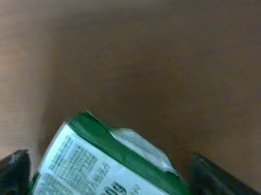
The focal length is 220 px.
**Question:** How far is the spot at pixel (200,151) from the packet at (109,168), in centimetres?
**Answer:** I get 4.5 centimetres.

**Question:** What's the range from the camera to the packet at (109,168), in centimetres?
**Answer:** Looks like 7.3 centimetres.

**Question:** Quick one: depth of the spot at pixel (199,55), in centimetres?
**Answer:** 9.4 centimetres from the camera.

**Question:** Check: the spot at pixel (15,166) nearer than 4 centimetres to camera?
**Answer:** no

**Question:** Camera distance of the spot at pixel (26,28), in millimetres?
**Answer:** About 95 millimetres.

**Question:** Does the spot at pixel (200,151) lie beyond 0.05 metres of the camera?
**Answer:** yes

